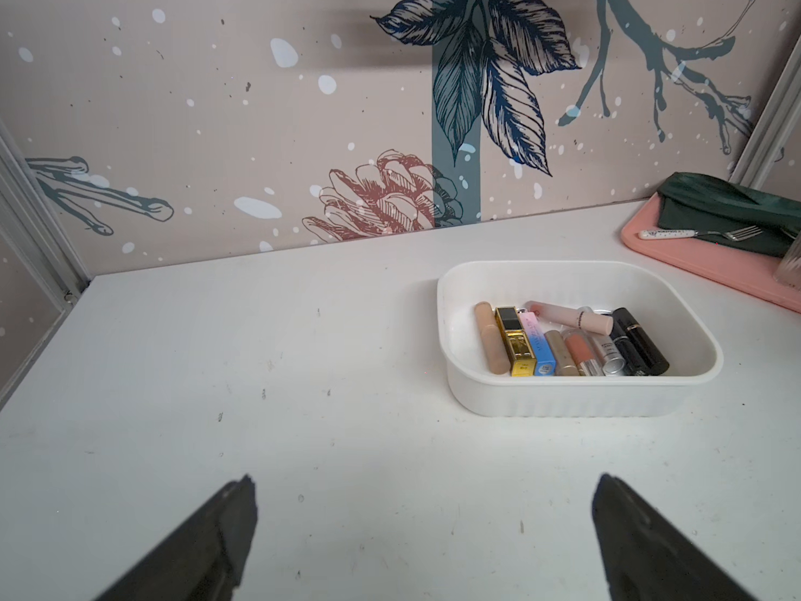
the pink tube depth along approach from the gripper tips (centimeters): 28.4
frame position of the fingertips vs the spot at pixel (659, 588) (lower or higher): higher
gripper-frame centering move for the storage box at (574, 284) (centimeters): right: 17.2, down: 9.9
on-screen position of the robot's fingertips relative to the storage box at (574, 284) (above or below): below
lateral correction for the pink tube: right
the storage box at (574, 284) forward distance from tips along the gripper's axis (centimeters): 31.3
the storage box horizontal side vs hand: right
